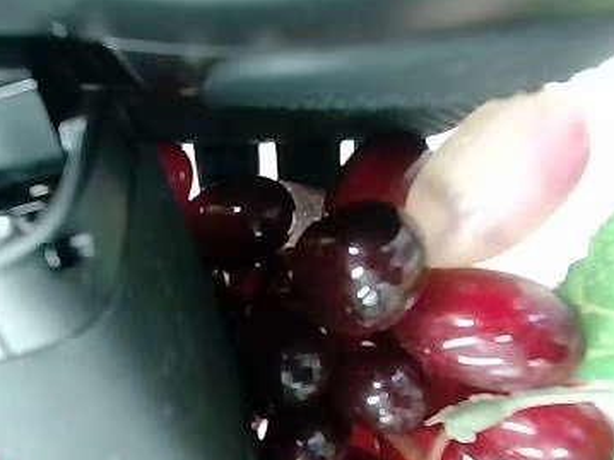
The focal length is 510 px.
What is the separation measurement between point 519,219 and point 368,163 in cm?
3.1

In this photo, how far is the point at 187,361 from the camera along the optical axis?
0.069m

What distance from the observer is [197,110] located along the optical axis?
2.65 inches

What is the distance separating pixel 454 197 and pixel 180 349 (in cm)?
6.5

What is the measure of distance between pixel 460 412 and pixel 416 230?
3.7 centimetres

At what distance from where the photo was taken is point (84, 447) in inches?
2.31

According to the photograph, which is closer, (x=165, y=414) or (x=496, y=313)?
(x=165, y=414)

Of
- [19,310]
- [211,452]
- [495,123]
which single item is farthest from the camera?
[495,123]

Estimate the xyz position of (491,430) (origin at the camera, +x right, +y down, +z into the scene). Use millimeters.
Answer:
(35, 39, 100)

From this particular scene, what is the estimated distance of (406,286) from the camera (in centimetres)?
9.3

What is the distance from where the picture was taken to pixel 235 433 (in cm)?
8.1

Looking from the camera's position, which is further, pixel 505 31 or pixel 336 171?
pixel 336 171

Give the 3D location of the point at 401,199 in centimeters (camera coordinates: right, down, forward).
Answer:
(1.9, -0.6, 11.2)

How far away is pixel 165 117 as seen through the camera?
0.225 feet

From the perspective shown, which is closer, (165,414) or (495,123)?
(165,414)

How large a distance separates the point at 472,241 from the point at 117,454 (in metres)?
0.079

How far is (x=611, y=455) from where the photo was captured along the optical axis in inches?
3.80

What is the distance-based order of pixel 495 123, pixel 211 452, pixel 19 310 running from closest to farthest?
pixel 19 310 < pixel 211 452 < pixel 495 123

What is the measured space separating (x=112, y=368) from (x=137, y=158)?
2.7cm

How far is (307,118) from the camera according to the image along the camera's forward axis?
0.085 m

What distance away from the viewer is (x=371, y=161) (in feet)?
0.370

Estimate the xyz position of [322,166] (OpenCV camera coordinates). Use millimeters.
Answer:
(3, -15, 127)

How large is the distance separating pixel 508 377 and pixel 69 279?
7.8cm
